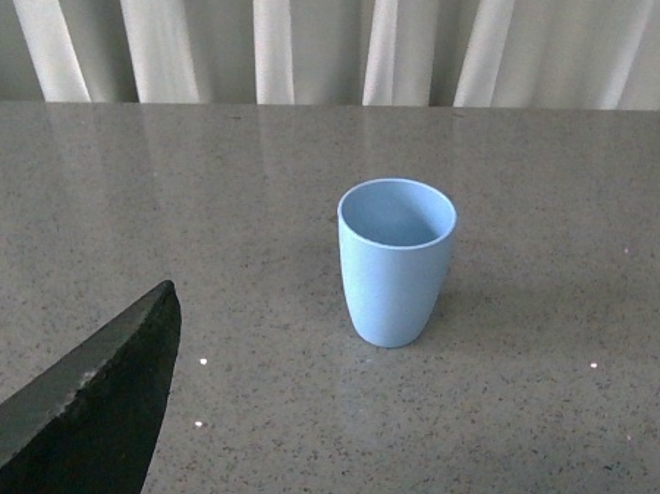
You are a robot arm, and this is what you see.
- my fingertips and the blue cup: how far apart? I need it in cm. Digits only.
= 25.6
